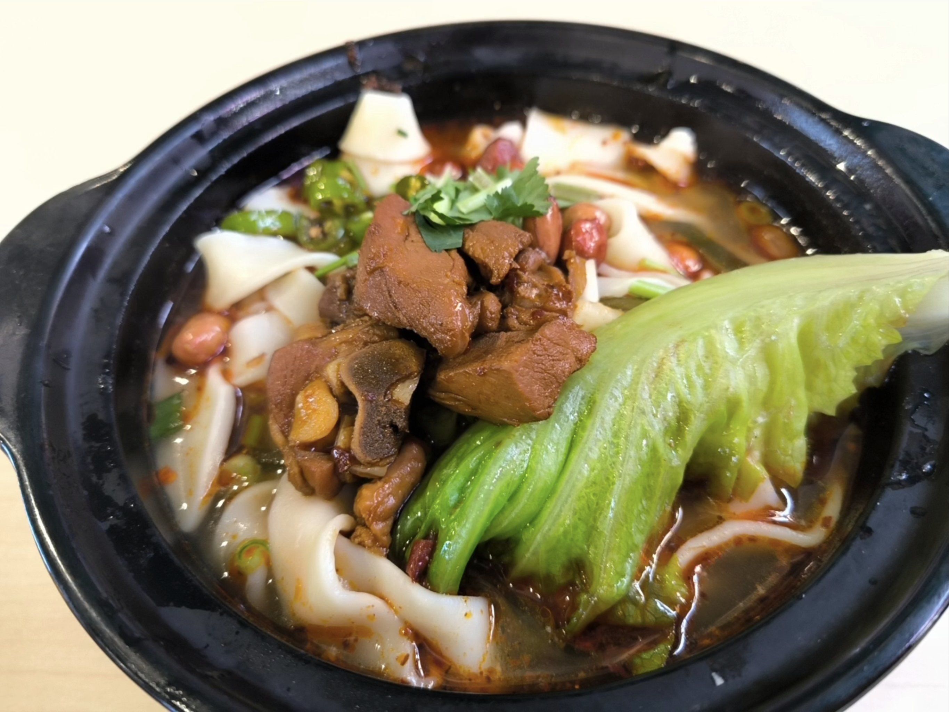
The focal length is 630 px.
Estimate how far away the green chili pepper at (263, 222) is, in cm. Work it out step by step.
Edge pixels: (223, 220), (296, 227)
Real span ≈ 2.3 cm
Span in the image = √((296 - 223)² + (227 - 220)²) = 73 px
Distance = focal length × real span / span in the image = 630 × 2.3 / 73 = 19.8 cm
